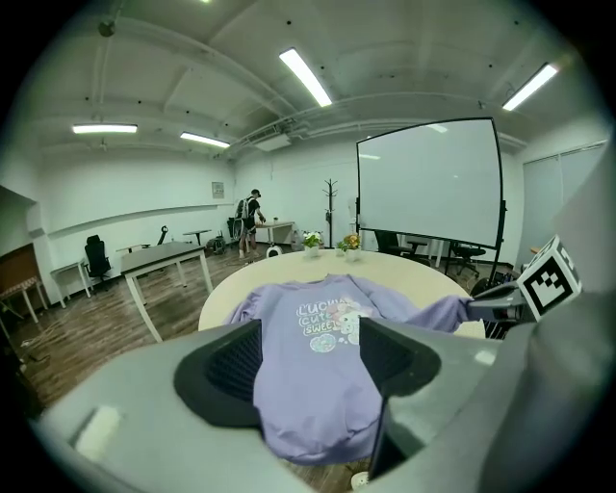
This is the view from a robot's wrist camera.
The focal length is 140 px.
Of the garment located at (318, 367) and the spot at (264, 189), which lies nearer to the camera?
the garment located at (318, 367)

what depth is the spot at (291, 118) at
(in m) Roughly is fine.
2.32m

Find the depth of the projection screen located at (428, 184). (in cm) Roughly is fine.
85cm

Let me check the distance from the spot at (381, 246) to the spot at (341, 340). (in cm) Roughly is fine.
143cm

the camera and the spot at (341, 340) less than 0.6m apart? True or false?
true

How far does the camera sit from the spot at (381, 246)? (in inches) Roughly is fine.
59in

